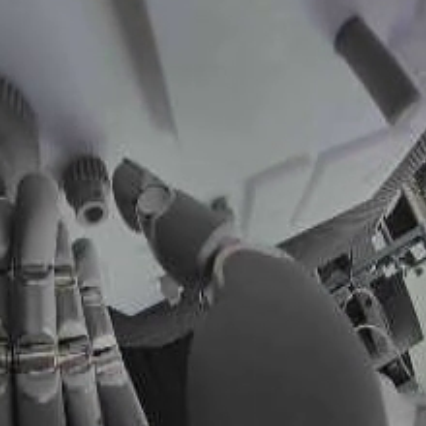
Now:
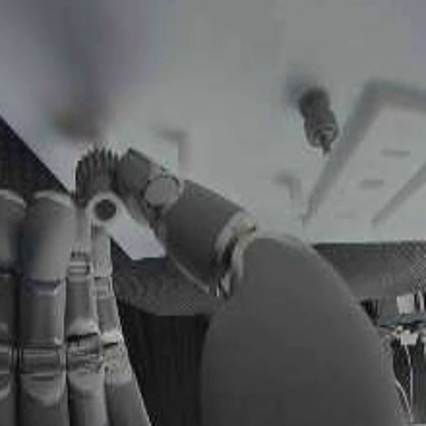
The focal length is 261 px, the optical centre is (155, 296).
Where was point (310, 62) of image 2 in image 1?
[210, 189]
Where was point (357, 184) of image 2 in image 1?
[265, 219]
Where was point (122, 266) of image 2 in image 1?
[122, 321]
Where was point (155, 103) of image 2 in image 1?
[132, 240]
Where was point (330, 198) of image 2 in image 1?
[251, 233]
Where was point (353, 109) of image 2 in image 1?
[244, 191]
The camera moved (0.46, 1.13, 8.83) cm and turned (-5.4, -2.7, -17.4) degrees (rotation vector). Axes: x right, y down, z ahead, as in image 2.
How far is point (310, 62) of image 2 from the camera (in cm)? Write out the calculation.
Same point in image 1: (210, 189)
Lens distortion: too large to triangulate
Depth by eye ≈ 7.2 cm
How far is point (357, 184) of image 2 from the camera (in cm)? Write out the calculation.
Same point in image 1: (265, 219)
Lens distortion: too large to triangulate
Depth by eye ≈ 12.3 cm
